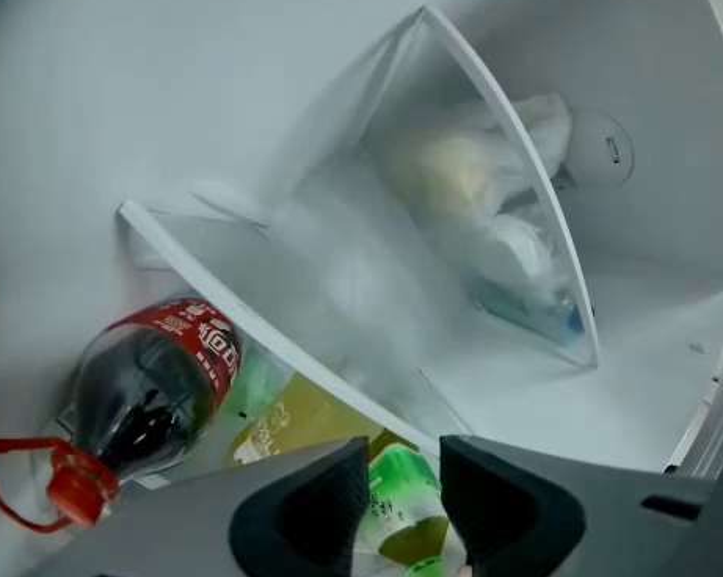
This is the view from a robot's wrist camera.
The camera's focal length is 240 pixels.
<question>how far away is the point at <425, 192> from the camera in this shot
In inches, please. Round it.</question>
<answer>12 inches</answer>
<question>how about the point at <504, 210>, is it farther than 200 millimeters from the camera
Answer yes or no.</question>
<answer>yes</answer>
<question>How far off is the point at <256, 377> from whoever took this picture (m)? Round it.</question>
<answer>0.25 meters</answer>
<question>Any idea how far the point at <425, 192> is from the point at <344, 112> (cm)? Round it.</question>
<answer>15 centimeters</answer>
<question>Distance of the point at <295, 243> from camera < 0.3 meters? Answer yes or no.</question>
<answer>no</answer>
